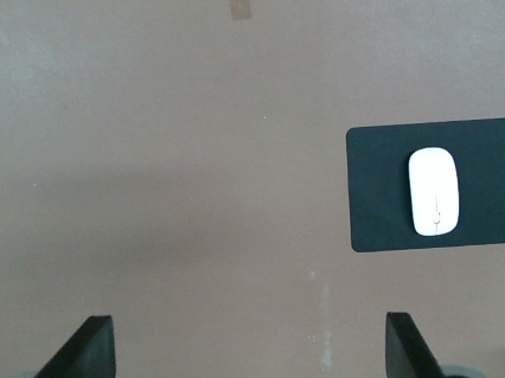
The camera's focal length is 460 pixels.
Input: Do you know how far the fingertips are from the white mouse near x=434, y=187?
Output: About 44.5 centimetres
